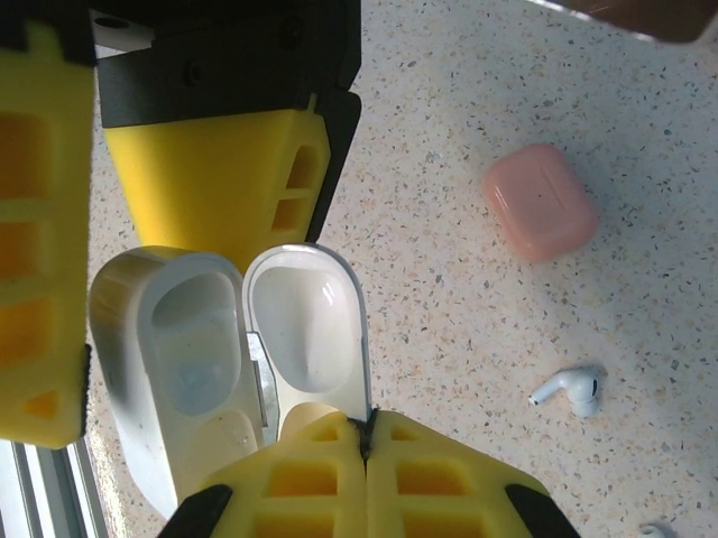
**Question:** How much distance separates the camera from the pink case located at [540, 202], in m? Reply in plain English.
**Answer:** The distance from the camera to the pink case located at [540, 202] is 0.222 metres.

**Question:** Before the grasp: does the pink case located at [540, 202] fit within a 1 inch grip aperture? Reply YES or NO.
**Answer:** NO

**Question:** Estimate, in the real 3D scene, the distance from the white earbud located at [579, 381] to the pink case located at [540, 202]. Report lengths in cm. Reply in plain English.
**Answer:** The distance of the white earbud located at [579, 381] from the pink case located at [540, 202] is about 9.0 centimetres.

